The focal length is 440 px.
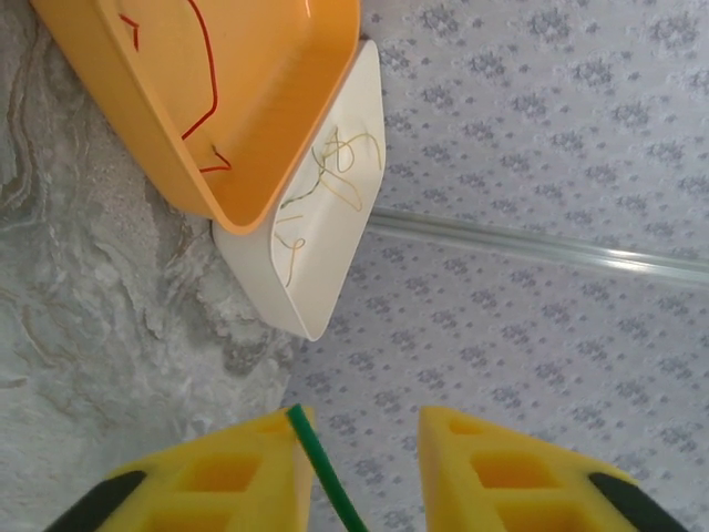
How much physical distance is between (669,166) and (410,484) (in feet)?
2.035

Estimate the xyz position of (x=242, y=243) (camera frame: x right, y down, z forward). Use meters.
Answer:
(-0.112, -0.022, 0.414)

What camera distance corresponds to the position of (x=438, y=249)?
893 millimetres

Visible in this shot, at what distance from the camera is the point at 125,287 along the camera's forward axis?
0.342 m

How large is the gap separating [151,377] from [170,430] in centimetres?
7.6

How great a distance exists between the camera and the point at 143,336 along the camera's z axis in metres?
0.372

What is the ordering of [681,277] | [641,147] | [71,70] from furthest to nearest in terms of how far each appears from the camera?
[681,277] → [641,147] → [71,70]

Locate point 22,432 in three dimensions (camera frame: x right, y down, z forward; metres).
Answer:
(-0.220, 0.108, 0.281)

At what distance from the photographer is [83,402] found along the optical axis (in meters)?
0.324

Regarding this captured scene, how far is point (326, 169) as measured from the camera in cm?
68.2

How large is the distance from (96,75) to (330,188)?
478 mm

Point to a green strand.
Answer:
(319, 471)

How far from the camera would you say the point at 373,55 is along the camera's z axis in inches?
23.10

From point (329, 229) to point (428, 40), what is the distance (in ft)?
0.986

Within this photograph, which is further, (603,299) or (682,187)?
(603,299)

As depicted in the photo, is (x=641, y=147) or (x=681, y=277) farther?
(x=681, y=277)

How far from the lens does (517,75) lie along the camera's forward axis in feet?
1.876

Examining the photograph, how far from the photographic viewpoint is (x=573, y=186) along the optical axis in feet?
2.342
